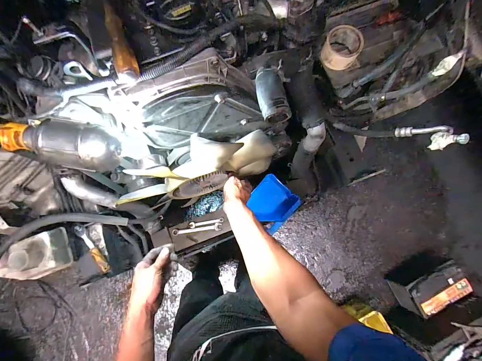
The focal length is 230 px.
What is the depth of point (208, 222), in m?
0.864
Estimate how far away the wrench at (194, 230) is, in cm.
86.9
